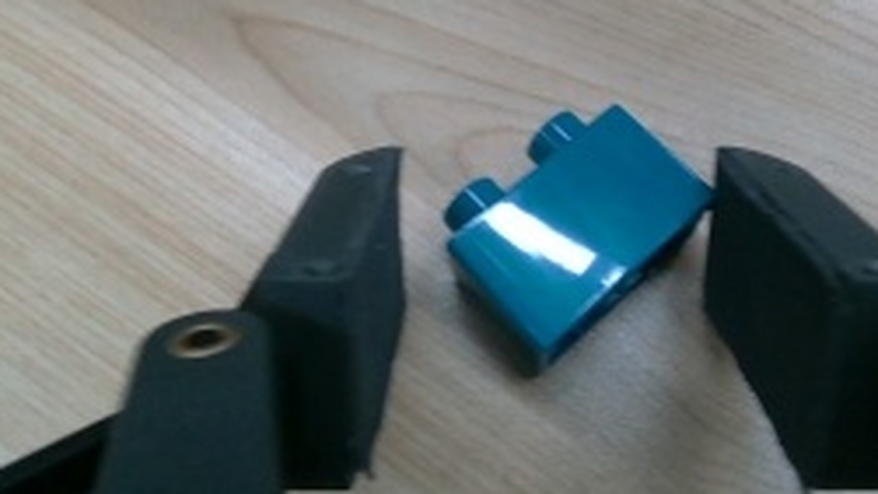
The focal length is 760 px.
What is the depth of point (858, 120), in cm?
12.1
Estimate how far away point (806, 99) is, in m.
0.12
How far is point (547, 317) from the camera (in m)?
0.09
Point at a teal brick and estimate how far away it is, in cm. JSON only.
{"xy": [578, 232], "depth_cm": 9.1}
